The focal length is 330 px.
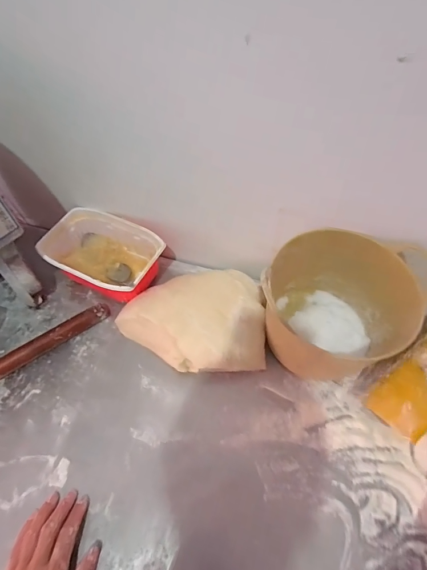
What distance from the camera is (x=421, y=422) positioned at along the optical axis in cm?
39.8

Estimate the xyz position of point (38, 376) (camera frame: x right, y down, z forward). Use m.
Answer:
(-0.281, 0.146, 0.525)

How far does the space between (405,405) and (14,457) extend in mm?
535

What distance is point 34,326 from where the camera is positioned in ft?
1.888

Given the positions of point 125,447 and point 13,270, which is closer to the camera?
point 125,447

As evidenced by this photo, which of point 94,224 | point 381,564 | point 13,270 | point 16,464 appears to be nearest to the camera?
point 381,564

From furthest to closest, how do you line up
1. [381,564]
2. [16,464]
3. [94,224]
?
[94,224] > [16,464] > [381,564]

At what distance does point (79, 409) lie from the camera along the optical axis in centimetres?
49.5

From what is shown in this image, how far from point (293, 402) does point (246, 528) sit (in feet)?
0.578

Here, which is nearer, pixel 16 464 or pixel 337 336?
pixel 16 464

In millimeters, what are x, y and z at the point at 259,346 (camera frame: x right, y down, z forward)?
(72, 97, 514)

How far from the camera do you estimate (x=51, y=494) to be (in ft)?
1.419

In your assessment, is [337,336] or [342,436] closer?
[342,436]

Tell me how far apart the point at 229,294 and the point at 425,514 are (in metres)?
0.393

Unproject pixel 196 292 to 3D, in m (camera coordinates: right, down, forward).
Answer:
(-0.028, 0.013, 0.534)

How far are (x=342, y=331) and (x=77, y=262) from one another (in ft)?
1.643

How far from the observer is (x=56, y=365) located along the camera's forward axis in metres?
0.535

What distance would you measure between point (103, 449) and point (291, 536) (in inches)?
10.78

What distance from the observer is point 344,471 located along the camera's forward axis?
0.454m

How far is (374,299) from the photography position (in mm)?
522

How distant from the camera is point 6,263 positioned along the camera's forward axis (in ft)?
1.672

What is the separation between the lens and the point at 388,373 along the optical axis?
0.475m

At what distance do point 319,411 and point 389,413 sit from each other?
0.097 metres
